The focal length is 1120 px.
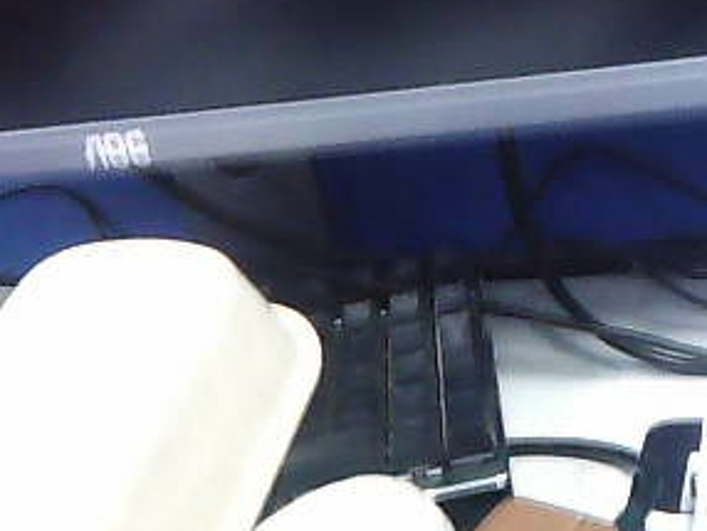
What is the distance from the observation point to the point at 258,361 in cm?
39.0

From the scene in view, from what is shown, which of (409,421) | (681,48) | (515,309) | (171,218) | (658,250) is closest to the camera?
(681,48)

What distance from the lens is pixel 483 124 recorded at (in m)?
0.380

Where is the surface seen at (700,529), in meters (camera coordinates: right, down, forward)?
(0.101, 0.078, 0.317)

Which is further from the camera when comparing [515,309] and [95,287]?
[515,309]

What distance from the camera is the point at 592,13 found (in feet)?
1.169

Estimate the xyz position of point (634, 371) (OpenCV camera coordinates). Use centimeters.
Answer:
(11.7, 4.4, 46.1)

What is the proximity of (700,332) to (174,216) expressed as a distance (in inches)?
10.39

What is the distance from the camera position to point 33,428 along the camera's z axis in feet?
1.162

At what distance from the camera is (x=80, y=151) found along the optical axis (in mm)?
421

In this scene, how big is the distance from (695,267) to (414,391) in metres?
0.182

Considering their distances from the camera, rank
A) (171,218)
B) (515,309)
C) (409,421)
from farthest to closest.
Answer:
1. (171,218)
2. (515,309)
3. (409,421)

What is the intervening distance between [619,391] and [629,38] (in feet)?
0.517

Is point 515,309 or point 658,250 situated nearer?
point 515,309

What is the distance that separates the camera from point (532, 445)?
42.7 cm

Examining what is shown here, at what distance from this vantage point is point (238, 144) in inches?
15.94

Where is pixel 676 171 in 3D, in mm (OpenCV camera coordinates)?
(151, -45, 519)

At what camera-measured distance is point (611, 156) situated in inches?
20.51

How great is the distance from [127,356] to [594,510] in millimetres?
167

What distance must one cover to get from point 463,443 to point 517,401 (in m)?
0.092

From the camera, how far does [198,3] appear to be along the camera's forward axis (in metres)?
0.389

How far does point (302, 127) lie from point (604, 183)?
191 millimetres
